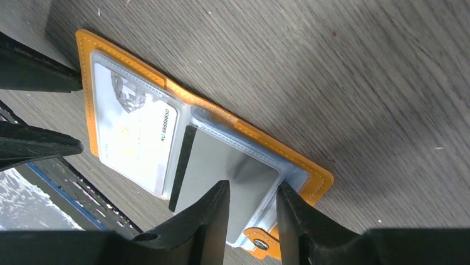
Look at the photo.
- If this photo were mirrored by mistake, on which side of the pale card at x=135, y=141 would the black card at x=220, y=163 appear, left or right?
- Left.
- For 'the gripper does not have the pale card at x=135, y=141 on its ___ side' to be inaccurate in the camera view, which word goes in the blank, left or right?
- Left.
